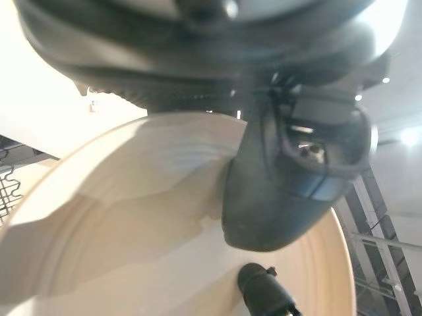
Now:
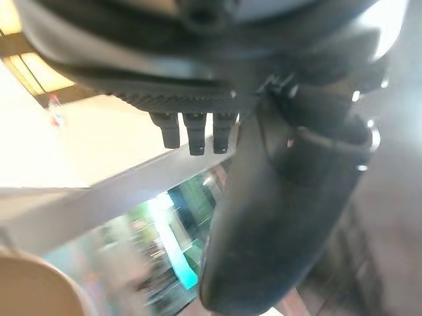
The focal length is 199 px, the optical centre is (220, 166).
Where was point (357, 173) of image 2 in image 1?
on the gripper
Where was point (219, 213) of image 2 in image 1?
moved
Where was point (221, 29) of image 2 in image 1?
on the gripper
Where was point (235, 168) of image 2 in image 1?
moved
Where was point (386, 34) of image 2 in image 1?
on the gripper
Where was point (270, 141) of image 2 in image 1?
moved
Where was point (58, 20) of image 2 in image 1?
on the gripper
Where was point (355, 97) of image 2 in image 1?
on the gripper
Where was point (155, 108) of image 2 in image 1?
on the gripper
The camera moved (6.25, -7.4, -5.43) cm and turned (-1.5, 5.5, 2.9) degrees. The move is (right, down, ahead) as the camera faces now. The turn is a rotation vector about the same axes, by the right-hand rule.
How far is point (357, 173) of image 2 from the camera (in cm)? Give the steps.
Same point in image 1: it moves with the camera, so can't triangulate
Depth by eye ≈ 5.4 cm
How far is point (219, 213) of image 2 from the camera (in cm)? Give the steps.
Same point in image 1: it moved, so can't triangulate
Depth by eye ≈ 7.5 cm
